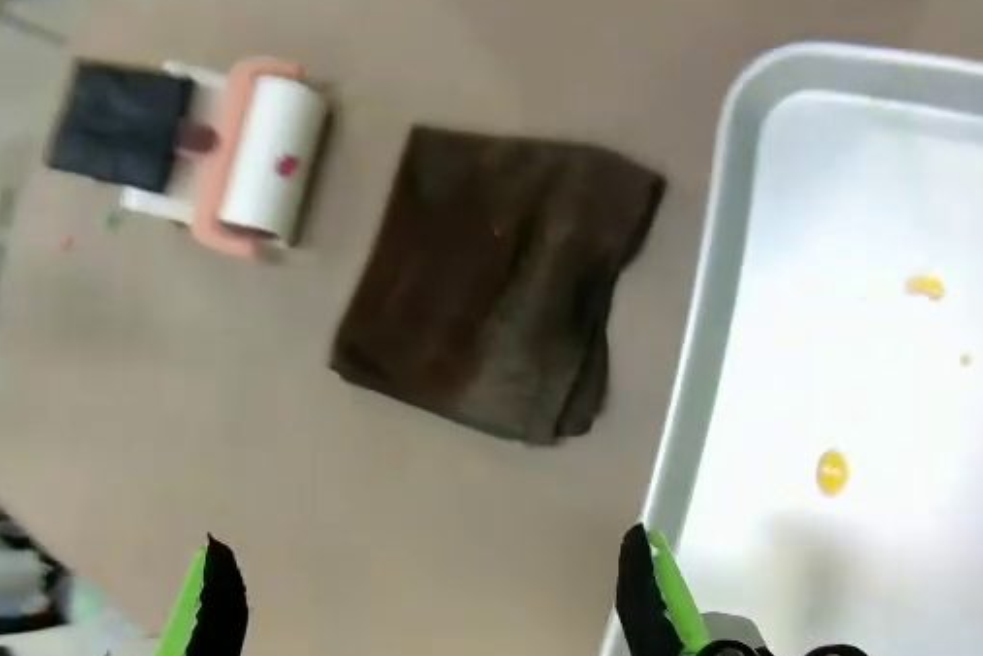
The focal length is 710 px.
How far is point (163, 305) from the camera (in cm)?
56.1
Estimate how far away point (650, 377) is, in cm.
33.7
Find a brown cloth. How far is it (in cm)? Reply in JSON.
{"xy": [481, 303], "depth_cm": 38.2}
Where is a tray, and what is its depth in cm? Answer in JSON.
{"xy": [856, 328], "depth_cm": 28.2}
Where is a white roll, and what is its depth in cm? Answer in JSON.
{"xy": [282, 125], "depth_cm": 44.7}
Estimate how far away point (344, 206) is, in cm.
46.4
